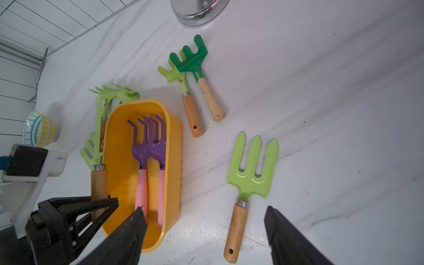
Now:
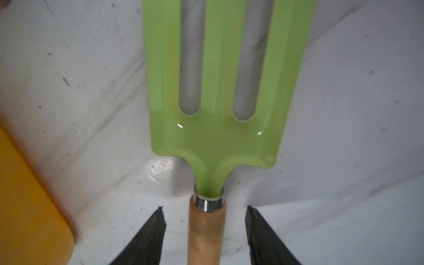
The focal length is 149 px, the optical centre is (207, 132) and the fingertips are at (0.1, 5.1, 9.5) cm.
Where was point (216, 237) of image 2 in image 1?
[242, 218]
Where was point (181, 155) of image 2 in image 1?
[235, 184]
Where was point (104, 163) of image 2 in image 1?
[205, 183]
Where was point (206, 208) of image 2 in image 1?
[242, 205]
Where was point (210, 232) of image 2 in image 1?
[240, 214]
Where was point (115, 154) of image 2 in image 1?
[211, 180]
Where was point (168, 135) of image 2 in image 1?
[232, 177]
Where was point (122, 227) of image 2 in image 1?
[200, 216]
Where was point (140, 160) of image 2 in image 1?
[219, 185]
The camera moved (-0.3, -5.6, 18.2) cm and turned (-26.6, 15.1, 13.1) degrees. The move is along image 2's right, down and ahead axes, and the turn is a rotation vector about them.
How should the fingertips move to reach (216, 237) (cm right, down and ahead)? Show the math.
In image 1: (242, 218)
Lens distortion: small
Without the rotation = (242, 218) rotated by (26.6, -15.1, -13.1) degrees = (208, 136)
Parallax in y = 136 - 237 = -101 px
Pixels from centre = 136 - 132 = 4 px
Depth = (focal length · move down - pixels from centre · move ahead) / parallax = (149 · (-5.6) - 4 · 18.2) / (-101) = (-834.4 - 72.8) / (-101) = -907.2 / (-101) = 9.0 cm
Right of the camera ≈ 0.6 cm
Down from the camera ≈ 5.9 cm
Offset = (right, down, depth) - fingertips = (0.6, 5.9, 9.0) - (0.1, 5.1, 9.5) = (0.5, 0.8, -0.5) cm
Between the fingers? yes
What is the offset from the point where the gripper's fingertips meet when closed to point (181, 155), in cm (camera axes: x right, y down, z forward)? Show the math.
In image 1: (235, 184)
Lens distortion: small, but non-square pixels can throw off triangulation
Depth by eye ≈ 7.9 cm
Right of the camera = (x - centre x) · depth / focal length = (181 - 207) · 7.9 / 149 = -1.4 cm
Down from the camera = (y - centre y) · depth / focal length = (155 - 132) · 7.9 / 149 = 1.2 cm
Offset = (right, down, depth) - fingertips = (-1.4, 1.2, 7.9) - (0.1, 5.1, 9.5) = (-1.5, -3.9, -1.6) cm
Between the fingers? no
